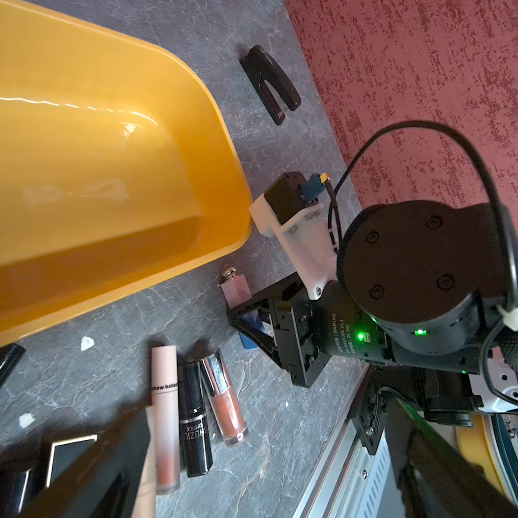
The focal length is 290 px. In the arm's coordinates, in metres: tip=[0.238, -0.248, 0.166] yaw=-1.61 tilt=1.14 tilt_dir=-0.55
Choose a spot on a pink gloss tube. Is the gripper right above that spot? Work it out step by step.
Pink gloss tube: at (165, 378)
Going straight down, the gripper lands at: (93, 414)
Error right in the image: about 0.039 m
Error up in the image: about 0.023 m
Image right, in the arm's axes = (cos(yaw), sin(yaw)) = (cos(-1.61), sin(-1.61)) = (-0.039, -0.999)
Image up, in the arm's axes = (-sin(yaw), cos(yaw)) = (0.999, -0.039)
Move = error right * image right + error up * image up = 0.039 * (-0.039, -0.999) + 0.023 * (0.999, -0.039) = (0.021, -0.040) m
New position = tip + move = (0.238, -0.248) + (0.021, -0.040) = (0.259, -0.288) m
Length of the move = sqrt(0.021^2 + (-0.040)^2) = 0.045 m
Lined up (within 0.02 m)? 0.045 >= 0.02, so no
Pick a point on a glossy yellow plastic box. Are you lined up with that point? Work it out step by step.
Glossy yellow plastic box: at (59, 186)
Going straight down, the gripper lands at: (93, 414)
Error right in the image: about -0.058 m
Error up in the image: about 0.139 m
Image right, in the arm's axes = (cos(yaw), sin(yaw)) = (cos(-1.61), sin(-1.61)) = (-0.039, -0.999)
Image up, in the arm's axes = (-sin(yaw), cos(yaw)) = (0.999, -0.039)
Move = error right * image right + error up * image up = -0.058 * (-0.039, -0.999) + 0.139 * (0.999, -0.039) = (0.141, 0.053) m
New position = tip + move = (0.238, -0.248) + (0.141, 0.053) = (0.379, -0.195) m
Length of the move = sqrt(0.141^2 + 0.053^2) = 0.151 m
Lined up (within 0.02 m)? 0.151 >= 0.02, so no
